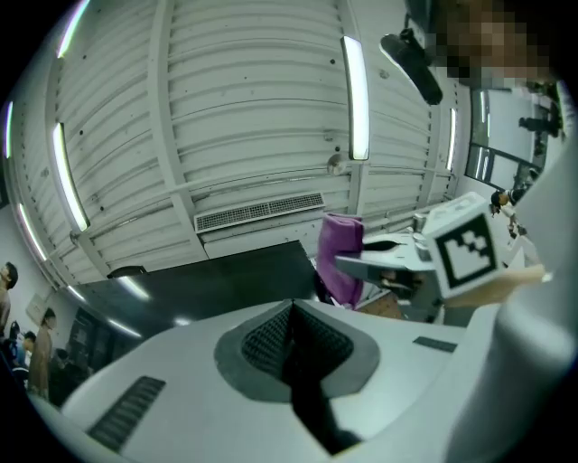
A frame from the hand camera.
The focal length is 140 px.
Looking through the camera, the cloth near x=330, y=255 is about 7.8 in away.
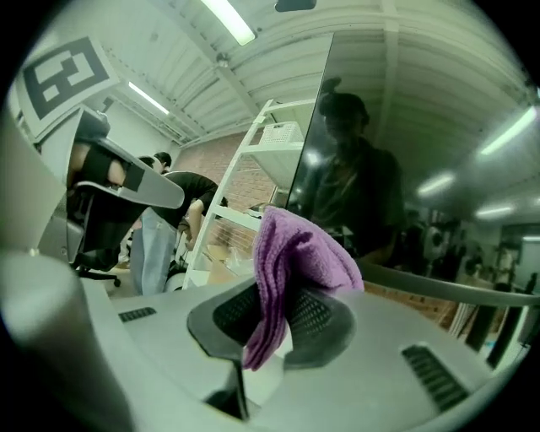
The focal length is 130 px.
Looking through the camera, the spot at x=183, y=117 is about 93.9 in away.
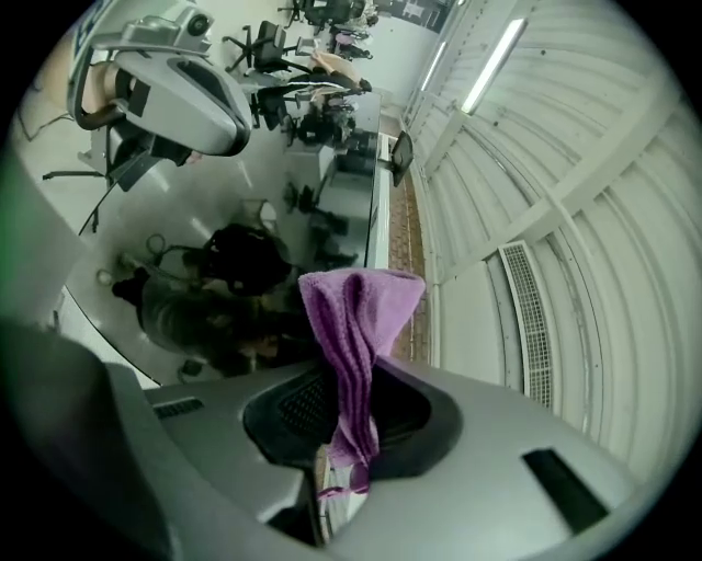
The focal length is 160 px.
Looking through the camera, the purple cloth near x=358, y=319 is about 3.4 in away.
